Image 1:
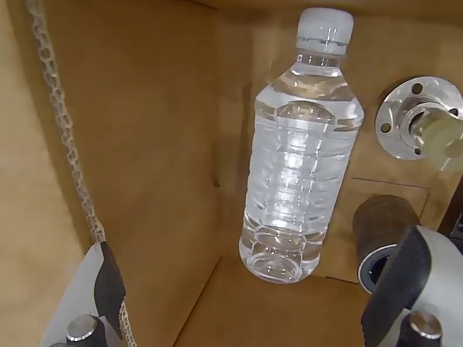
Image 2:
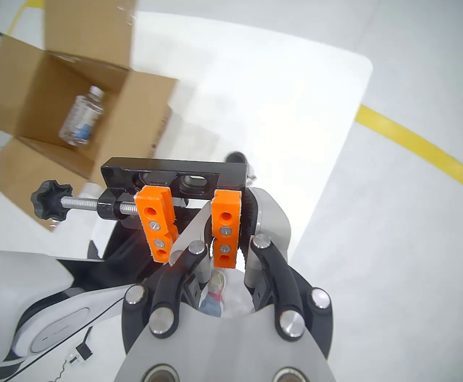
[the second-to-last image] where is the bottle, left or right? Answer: right
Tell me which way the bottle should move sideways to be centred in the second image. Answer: right
